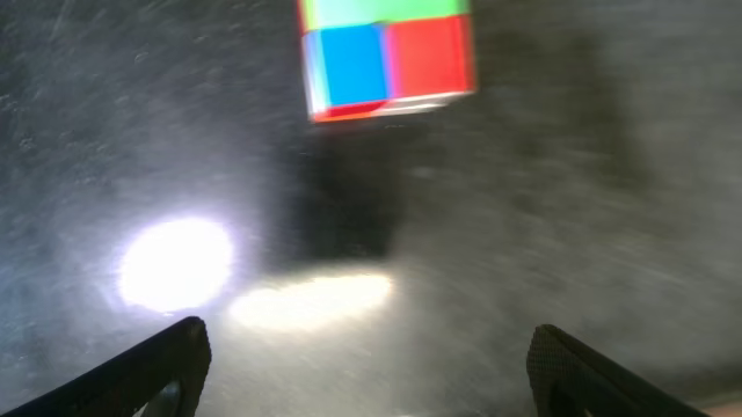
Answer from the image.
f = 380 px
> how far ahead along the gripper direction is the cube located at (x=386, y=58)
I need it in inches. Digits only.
2.1
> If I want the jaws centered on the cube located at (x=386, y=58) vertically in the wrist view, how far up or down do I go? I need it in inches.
2.4 up
